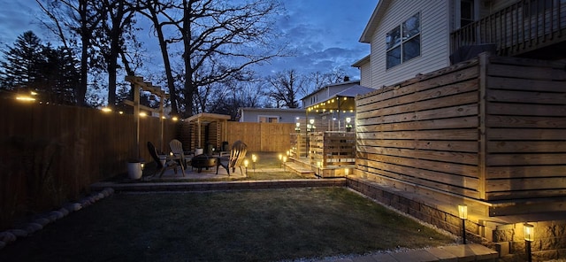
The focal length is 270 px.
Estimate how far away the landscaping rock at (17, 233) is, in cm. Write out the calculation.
Endpoints: (9, 231), (27, 231)
Real size: about 21.6 cm
Size in pixels = 27 - 9 = 18 px
Depth = focal length * real size / size in pixels = 270 * 21.6 / 18 = 324.0 cm
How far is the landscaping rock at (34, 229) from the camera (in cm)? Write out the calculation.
Endpoints: (26, 230), (40, 224)
Real size: about 19.4 cm
Size in pixels = sqrt((40 - 26)^2 + (230 - 224)^2) = 15 px
Depth = focal length * real size / size in pixels = 270 * 19.4 / 15 = 349.2 cm
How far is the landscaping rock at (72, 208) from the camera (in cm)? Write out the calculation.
Endpoints: (65, 209), (81, 205)
Real size: about 27.2 cm
Size in pixels = sqrt((81 - 65)^2 + (209 - 205)^2) = 16 px
Depth = focal length * real size / size in pixels = 270 * 27.2 / 16 = 459.0 cm
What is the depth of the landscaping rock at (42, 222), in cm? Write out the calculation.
Endpoints: (34, 222), (51, 221)
Real size: about 22.4 cm
Size in pixels = sqrt((51 - 34)^2 + (222 - 221)^2) = 17 px
Depth = focal length * real size / size in pixels = 270 * 22.4 / 17 = 355.8 cm
